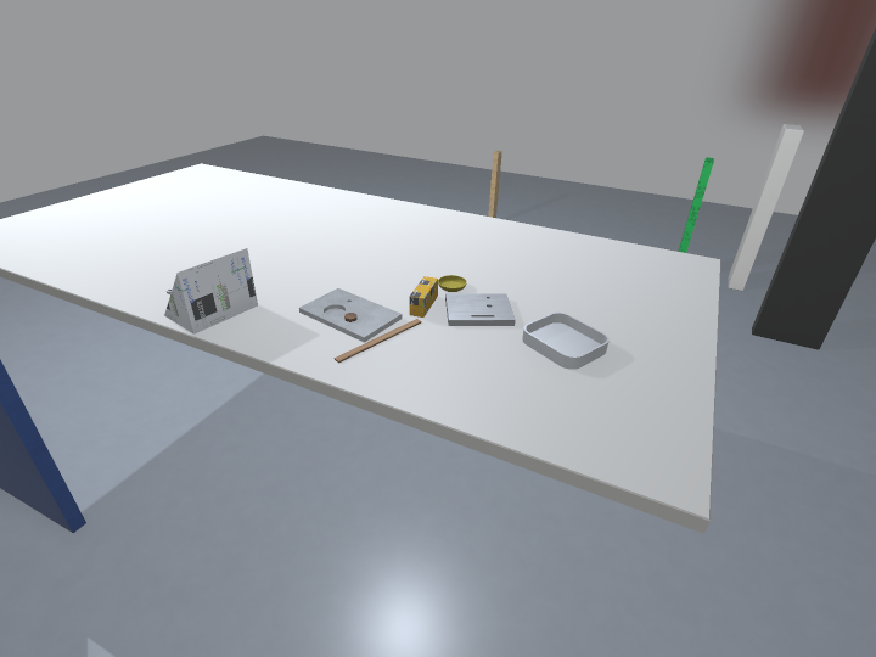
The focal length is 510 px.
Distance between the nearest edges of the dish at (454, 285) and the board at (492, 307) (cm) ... 2.2 cm
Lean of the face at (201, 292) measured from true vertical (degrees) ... 0 degrees
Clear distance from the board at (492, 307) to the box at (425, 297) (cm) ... 2.0 cm
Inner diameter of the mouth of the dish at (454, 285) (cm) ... 6.5 cm
